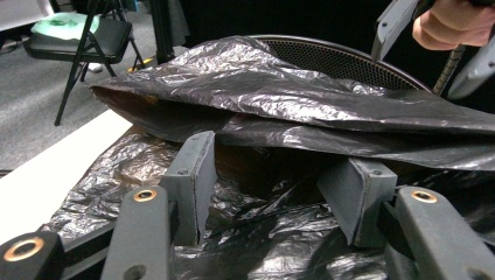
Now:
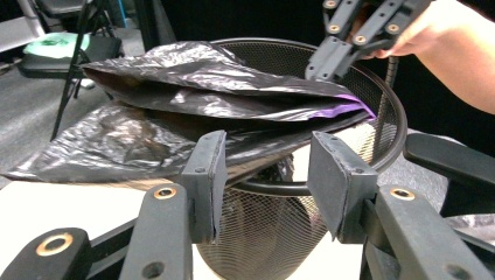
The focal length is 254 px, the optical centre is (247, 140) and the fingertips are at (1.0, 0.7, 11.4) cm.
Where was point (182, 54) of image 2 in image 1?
[215, 58]
